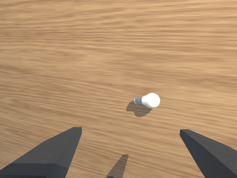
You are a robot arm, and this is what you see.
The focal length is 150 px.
[request] Checking alignment with the bulb at (148,100): does the arm go left or right?
[reply] right
[request] Suppose you drive the end effector forward by 10 cm. Would you still come up short of the bulb at (148,100)?
[reply] no
